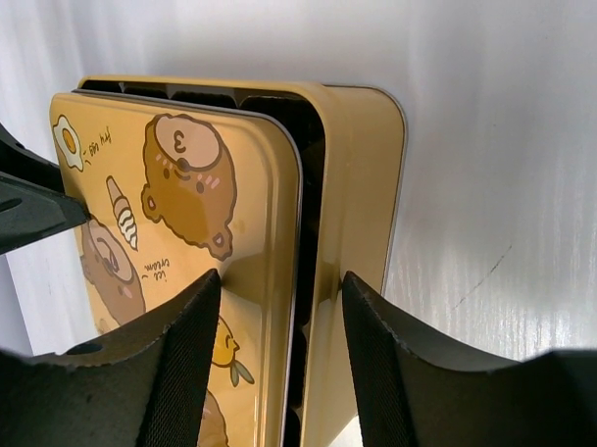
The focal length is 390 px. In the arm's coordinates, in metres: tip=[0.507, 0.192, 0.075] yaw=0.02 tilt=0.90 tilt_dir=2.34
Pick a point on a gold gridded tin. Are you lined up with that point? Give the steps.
Gold gridded tin: at (186, 171)
Going straight down, the gripper lands at: (280, 280)
Gap right in the picture ≈ -0.039 m
Gap up in the picture ≈ 0.040 m
Picture right, in the arm's axes = (cos(yaw), sin(yaw)) = (cos(0.02), sin(0.02)) = (1.000, 0.020)
Picture up, in the arm's axes = (-sin(yaw), cos(yaw)) = (-0.020, 1.000)
Move = gap right × picture right + gap up × picture up = -0.039 × (1.000, 0.020) + 0.040 × (-0.020, 1.000) = (-0.040, 0.039) m
Target = tip + move = (0.507, 0.192) + (-0.040, 0.039) = (0.467, 0.231) m
Length of the move = √((-0.040)² + 0.039²) = 0.056 m
Lined up (within 0.02 m)? 0.056 ≥ 0.02, so no
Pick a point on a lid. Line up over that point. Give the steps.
Lid: at (189, 189)
Going straight down, the gripper lands at: (280, 280)
Gap right in the picture ≈ -0.038 m
Gap up in the picture ≈ 0.033 m
Picture right, in the arm's axes = (cos(yaw), sin(yaw)) = (cos(0.02), sin(0.02)) = (1.000, 0.020)
Picture up, in the arm's axes = (-sin(yaw), cos(yaw)) = (-0.020, 1.000)
Move = gap right × picture right + gap up × picture up = -0.038 × (1.000, 0.020) + 0.033 × (-0.020, 1.000) = (-0.039, 0.032) m
Target = tip + move = (0.507, 0.192) + (-0.039, 0.032) = (0.468, 0.224) m
Length of the move = √((-0.039)² + 0.032²) = 0.050 m
Lined up to begin with (within 0.02 m)? 0.050 ≥ 0.02, so no
